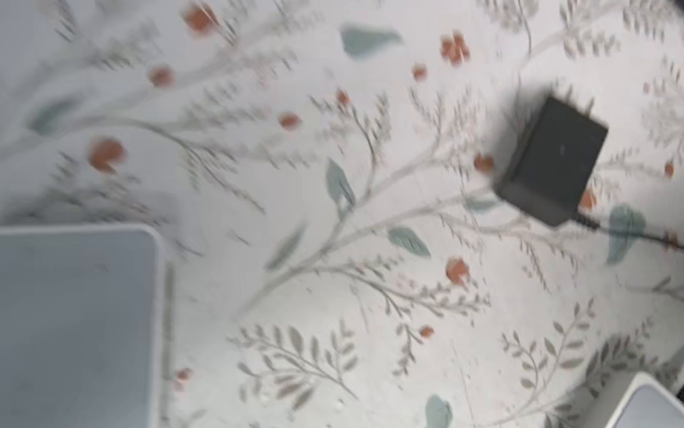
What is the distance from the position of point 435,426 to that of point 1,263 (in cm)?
18.0

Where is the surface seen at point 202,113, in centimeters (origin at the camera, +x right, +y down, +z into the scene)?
(-6.2, -4.4, 25.3)

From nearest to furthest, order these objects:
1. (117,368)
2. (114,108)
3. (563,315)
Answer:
(117,368) < (563,315) < (114,108)

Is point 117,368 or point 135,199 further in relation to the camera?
point 135,199

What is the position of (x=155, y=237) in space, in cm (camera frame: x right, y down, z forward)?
(-7.1, 0.9, 21.7)

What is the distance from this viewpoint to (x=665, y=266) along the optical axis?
230 millimetres

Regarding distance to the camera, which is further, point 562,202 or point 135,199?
point 135,199

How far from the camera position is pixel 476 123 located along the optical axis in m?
0.249

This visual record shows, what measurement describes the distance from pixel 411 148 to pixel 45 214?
162 millimetres

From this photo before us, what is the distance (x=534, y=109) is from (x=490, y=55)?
36 mm

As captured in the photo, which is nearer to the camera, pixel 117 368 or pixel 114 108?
pixel 117 368

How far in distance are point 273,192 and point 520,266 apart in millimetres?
121

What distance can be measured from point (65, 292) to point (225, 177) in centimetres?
7.4

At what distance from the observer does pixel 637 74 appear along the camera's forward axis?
0.255 meters

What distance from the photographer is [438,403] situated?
0.219 meters

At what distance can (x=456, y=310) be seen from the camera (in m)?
0.228

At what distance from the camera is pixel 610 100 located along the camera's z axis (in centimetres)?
25.1

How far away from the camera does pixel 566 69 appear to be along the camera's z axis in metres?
0.256

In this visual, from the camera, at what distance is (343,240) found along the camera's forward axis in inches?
9.31

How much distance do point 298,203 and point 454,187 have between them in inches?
2.95

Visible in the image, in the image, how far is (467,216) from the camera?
238mm

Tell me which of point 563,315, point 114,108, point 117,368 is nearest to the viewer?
point 117,368

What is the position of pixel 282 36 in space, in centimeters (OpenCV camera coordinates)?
(-2.7, -8.2, 26.1)
